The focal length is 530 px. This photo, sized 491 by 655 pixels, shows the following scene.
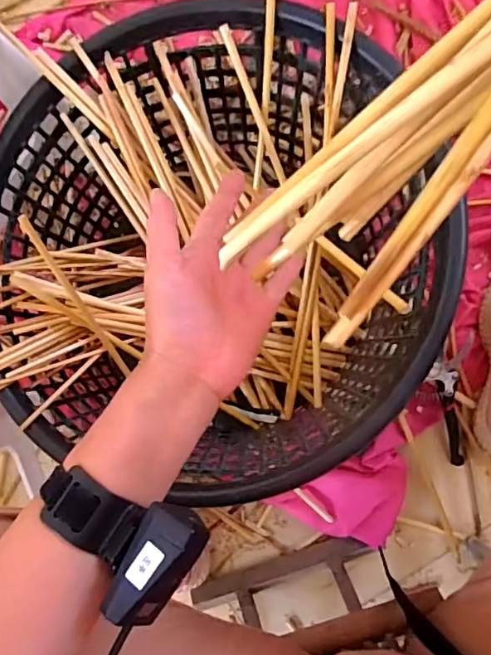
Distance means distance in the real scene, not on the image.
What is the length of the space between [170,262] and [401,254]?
0.122 meters

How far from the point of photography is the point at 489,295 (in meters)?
0.734

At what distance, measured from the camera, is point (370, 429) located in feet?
1.648

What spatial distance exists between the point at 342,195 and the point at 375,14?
651 mm

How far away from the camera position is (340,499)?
700 millimetres

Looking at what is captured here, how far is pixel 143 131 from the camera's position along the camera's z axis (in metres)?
0.599

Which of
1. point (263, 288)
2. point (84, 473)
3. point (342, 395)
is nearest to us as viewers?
point (84, 473)

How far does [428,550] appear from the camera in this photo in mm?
705

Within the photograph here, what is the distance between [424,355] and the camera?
1.654 feet

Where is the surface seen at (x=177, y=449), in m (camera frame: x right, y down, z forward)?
(-0.041, 0.074, 0.302)

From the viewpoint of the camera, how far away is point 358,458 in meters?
0.708

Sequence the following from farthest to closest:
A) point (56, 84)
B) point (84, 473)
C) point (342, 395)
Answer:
point (342, 395) → point (56, 84) → point (84, 473)

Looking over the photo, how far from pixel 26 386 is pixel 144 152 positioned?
0.968ft

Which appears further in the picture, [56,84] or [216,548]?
[216,548]

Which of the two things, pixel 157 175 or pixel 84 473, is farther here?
pixel 157 175

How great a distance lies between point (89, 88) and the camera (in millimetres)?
584

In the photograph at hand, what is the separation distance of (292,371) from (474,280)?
294 millimetres

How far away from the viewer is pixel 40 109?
580 millimetres

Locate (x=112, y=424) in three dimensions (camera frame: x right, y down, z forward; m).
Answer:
(-0.077, 0.057, 0.292)

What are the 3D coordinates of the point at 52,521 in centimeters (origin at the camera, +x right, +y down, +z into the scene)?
(-10.7, 10.8, 27.2)

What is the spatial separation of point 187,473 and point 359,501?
10.84 inches

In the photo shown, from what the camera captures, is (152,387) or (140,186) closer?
(152,387)
